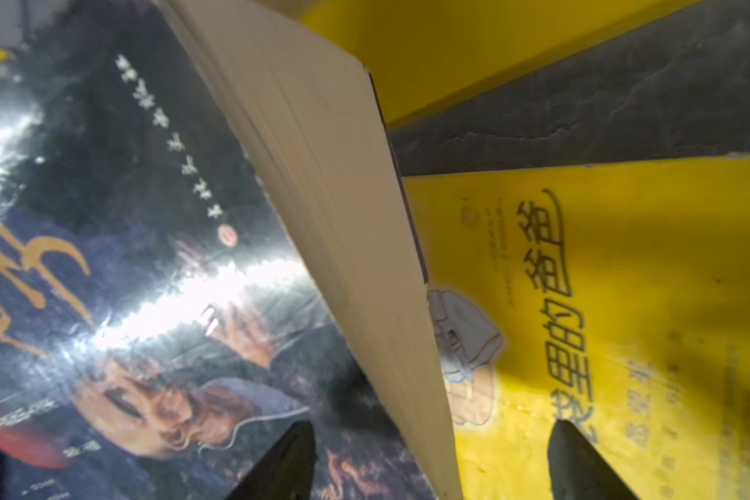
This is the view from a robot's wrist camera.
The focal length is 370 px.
Is the cover at (119, 335) sitting left or right of the yellow cartoon book at (638, 294) in the photo?

Left

Does the gripper overshoot the yellow cartoon book at (638, 294) with its fingertips when it advances 10 mm in its pointing direction?

No

